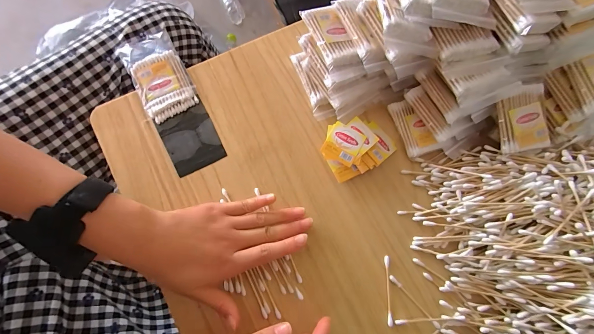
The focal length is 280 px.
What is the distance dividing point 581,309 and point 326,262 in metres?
0.232

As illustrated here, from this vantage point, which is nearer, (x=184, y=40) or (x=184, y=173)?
(x=184, y=173)

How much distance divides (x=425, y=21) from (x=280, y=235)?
25.4cm

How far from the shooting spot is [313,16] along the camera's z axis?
321 mm

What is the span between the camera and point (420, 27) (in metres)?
0.275

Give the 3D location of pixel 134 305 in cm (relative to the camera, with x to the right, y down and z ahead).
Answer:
(-19.5, 16.7, 34.2)

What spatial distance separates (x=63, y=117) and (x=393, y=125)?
1.315ft

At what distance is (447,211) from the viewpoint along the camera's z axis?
1.024ft

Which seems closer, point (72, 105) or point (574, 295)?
point (574, 295)

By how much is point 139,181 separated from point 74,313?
0.151m

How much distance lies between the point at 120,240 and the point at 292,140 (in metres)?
0.206

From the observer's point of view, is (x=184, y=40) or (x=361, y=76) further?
(x=184, y=40)

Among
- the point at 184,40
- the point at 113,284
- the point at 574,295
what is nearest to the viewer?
the point at 574,295

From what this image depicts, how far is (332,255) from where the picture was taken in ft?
1.038

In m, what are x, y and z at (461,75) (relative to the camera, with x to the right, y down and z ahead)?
(0.164, -0.091, 0.283)

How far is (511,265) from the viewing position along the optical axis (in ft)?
0.934

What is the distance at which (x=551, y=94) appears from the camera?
32.0 cm

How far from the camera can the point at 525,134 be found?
1.007 feet

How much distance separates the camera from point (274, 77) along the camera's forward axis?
1.223 ft

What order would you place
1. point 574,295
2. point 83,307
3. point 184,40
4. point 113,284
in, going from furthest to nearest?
point 184,40, point 113,284, point 83,307, point 574,295

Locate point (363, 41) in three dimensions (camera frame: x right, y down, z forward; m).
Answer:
(0.070, -0.131, 0.297)

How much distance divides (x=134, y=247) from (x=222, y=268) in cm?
7.8

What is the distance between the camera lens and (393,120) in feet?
1.169
